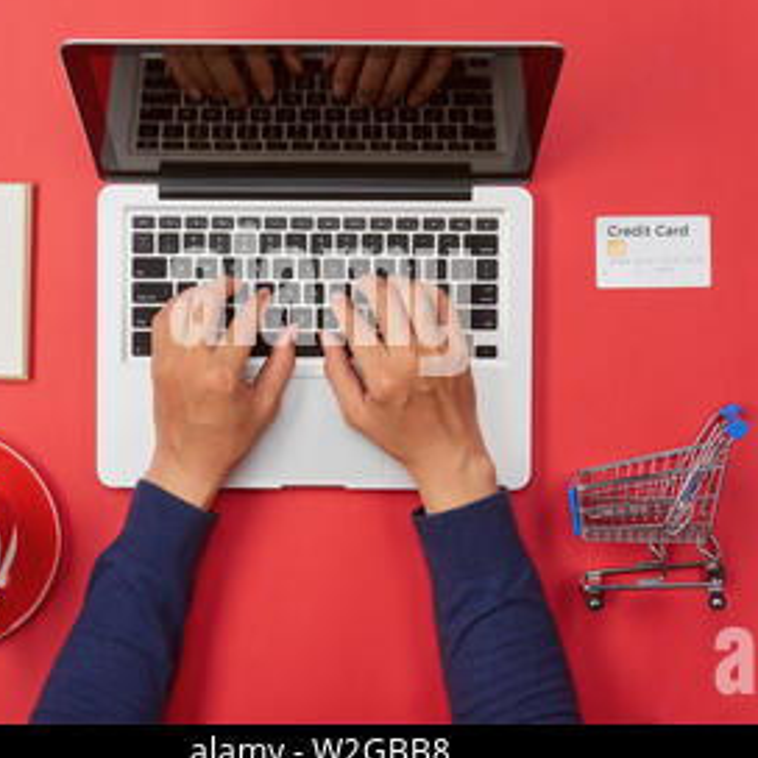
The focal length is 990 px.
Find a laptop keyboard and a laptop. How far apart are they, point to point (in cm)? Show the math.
Laptop keyboard: pixel (316, 263), depth ≈ 73.5 cm
Laptop: pixel (313, 229), depth ≈ 73.6 cm
Offset across the image ≈ 2.5 cm
Depth offset = 73.6 - 73.5 = 0.1 cm
Straight-line distance = sqrt(offset across the image^2 + depth offset^2) = sqrt(2.5^2 + 0.1^2) = 2.5 cm
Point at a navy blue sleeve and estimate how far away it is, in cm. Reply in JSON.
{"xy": [129, 617], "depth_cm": 68.7}
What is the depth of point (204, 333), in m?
0.718
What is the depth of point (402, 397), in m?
0.713
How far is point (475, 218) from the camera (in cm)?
74.2
